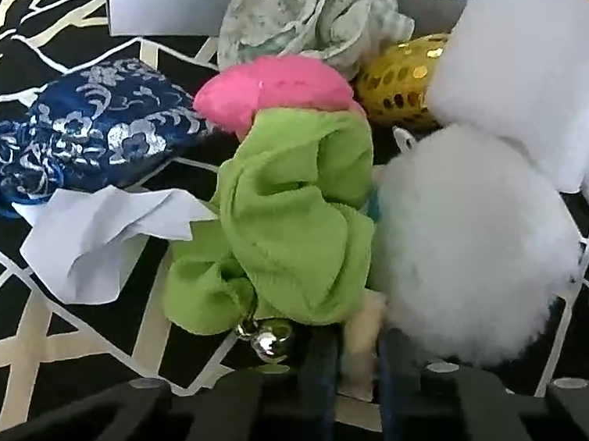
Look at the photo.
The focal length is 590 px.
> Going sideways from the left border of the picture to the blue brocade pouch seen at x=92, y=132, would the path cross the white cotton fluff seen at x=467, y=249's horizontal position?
no
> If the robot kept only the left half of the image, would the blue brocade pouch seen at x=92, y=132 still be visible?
yes
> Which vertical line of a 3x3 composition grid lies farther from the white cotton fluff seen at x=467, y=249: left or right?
left
